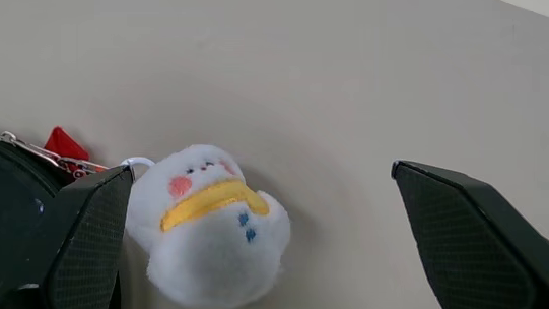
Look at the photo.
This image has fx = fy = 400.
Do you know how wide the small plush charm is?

About 6.3 cm.

